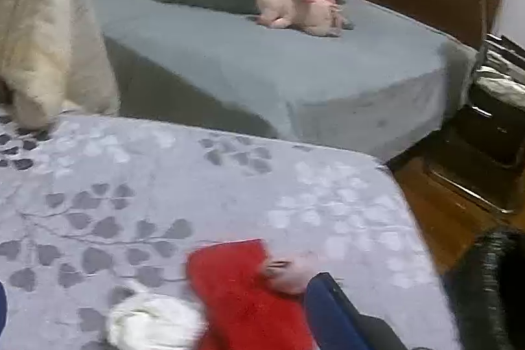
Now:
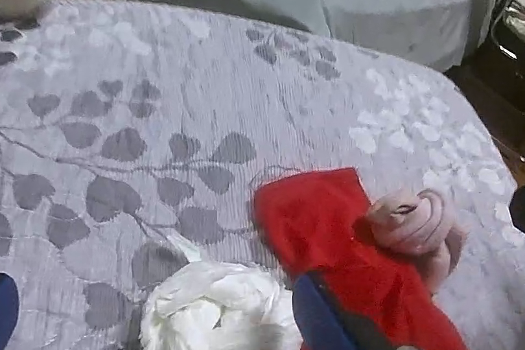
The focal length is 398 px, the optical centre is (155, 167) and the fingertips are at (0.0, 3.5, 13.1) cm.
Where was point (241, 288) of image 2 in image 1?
[163, 305]
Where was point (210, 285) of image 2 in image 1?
[144, 303]
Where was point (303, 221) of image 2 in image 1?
[216, 274]
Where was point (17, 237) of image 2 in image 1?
[40, 281]
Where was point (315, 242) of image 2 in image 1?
[222, 286]
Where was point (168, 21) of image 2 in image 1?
[143, 134]
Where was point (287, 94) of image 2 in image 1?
[224, 188]
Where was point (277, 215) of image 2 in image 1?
[198, 270]
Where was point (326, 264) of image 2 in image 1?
[227, 299]
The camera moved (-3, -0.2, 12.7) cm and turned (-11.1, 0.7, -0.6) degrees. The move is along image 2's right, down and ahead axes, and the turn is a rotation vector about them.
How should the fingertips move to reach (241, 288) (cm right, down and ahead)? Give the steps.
Match in image 1: (163, 305)
Lens distortion: small
With the camera's turn undone = (163, 305) rotated by (11.1, -0.7, 0.6) degrees = (157, 223)
Parallax in x = 157 − 241 = -84 px
Pixels from centre = 157 − 155 = 2 px
Depth = (focal length × move right − pixels from centre × move ahead) ÷ parallax = (398 × (-3) − 2 × 12.7) ÷ (-84) = (-1194 − 25.4) ÷ (-84) = -1219.4 ÷ (-84) = 14.5 cm
Right of the camera ≈ 3.3 cm
Down from the camera ≈ 4.6 cm
Offset = (right, down, depth) − fingertips = (3.3, 4.6, 14.5) − (0.0, 3.5, 13.1) = (3.3, 1.1, 1.4) cm
Between the fingers? maybe
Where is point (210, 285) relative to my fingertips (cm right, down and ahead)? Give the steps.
Match in image 1: (144, 303)
Lens distortion: small
With the camera's turn undone = (144, 303) rotated by (11.1, -0.7, 0.6) degrees = (139, 221)
Parallax in x = 139 − 210 = -71 px
Pixels from centre = 139 − 155 = -16 px
Depth = (focal length × move right − pixels from centre × move ahead) ÷ parallax = (398 × (-3) − (-16) × 12.7) ÷ (-71) = (-1194 − (-203.2)) ÷ (-71) = -990.8 ÷ (-71) = 14.0 cm
Right of the camera ≈ 2.0 cm
Down from the camera ≈ 4.3 cm
Offset = (right, down, depth) − fingertips = (2.0, 4.3, 14.0) − (0.0, 3.5, 13.1) = (2.0, 0.8, 0.9) cm
Between the fingers? maybe
